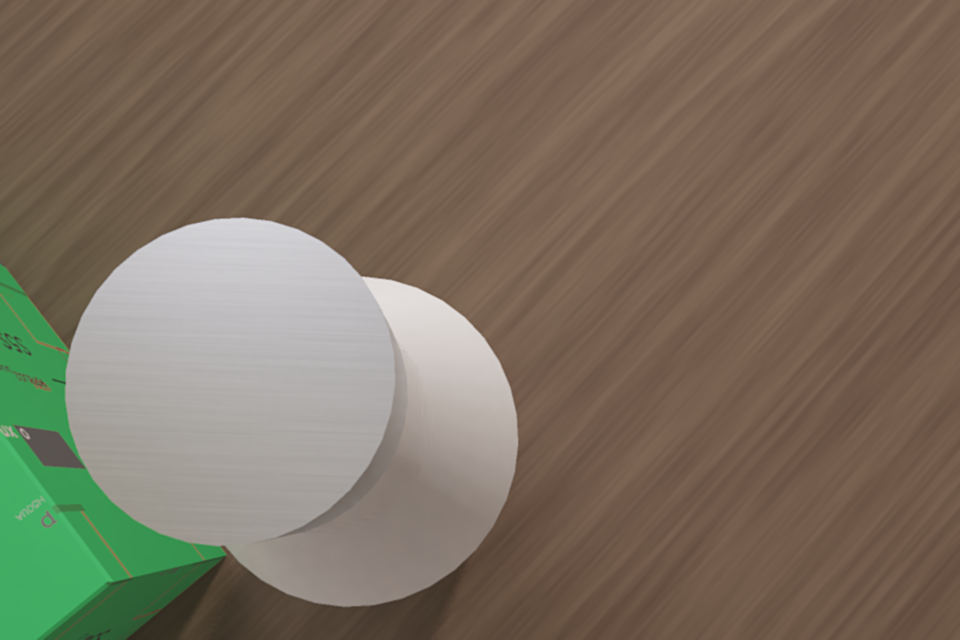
Operator: Check if the point at 51,432 is closer to camera than the bottle near 292,412. Yes or no?
Robot: No.
Operator: Check if the point at 458,205 is closer to camera than the point at 279,579. Yes or no?
Robot: No.
Operator: Check if the point at 15,126 is closer to camera than the point at 9,608. Yes or no?
Robot: No.
